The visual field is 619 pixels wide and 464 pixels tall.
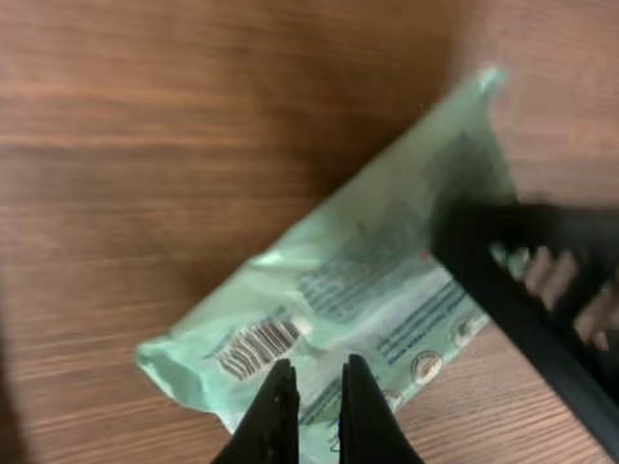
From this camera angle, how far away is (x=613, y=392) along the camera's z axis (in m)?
0.09

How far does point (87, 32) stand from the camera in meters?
0.10

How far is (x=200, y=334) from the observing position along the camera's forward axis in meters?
0.12

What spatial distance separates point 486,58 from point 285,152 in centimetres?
7.7

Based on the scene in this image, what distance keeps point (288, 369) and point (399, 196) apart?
0.06 m

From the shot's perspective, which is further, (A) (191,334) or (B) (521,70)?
(B) (521,70)

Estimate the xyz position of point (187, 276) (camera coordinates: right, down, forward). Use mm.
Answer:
(-36, 13, 124)

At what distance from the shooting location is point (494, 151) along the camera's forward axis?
14.6 cm

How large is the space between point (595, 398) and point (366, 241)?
67 millimetres

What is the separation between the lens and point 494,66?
141 mm

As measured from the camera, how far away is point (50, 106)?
0.324 feet

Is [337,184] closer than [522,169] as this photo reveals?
Yes

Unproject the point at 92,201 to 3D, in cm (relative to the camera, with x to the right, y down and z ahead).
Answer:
(-5.6, -0.8, 10.9)

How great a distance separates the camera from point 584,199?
0.595 ft

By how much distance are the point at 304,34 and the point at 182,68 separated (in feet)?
0.11

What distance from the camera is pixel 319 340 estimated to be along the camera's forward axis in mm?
124

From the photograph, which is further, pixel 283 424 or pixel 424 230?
pixel 424 230

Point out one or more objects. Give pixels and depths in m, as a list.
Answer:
- barcode (258, 347): 0.122 m
